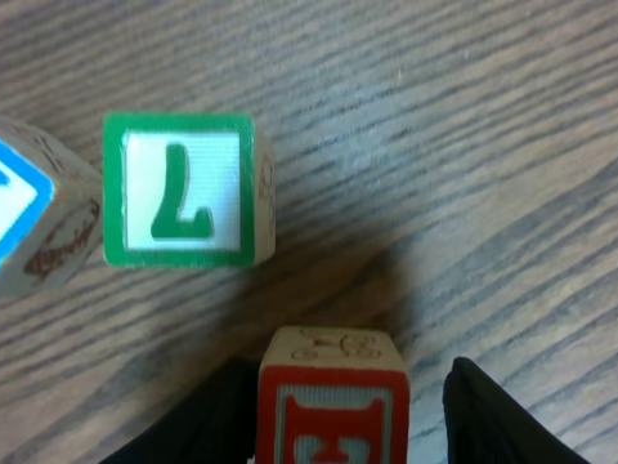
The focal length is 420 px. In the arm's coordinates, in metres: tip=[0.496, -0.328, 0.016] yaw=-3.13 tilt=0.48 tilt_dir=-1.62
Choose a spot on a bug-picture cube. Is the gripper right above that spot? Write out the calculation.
Bug-picture cube: pixel (334, 386)
Spot straight below the gripper: (335, 380)
Offset right in the picture ≈ -0.001 m
Offset up in the picture ≈ 0.006 m
Picture right, in the arm's axes = (cos(yaw), sin(yaw)) = (cos(-3.13), sin(-3.13)) = (-1.000, -0.012)
Picture up, in the arm's axes = (-sin(yaw), cos(yaw)) = (0.012, -1.000)
Move = offset right × picture right + offset up × picture up = -0.001 × (-1.000, -0.012) + 0.006 × (0.012, -1.000) = (0.001, -0.006) m
New position = tip + move = (0.496, -0.328) + (0.001, -0.006) = (0.497, -0.334) m
Distance to move = √(0.001² + (-0.006)²) = 0.006 m
Lined up (within 0.02 m)? 0.006 < 0.02, so yes
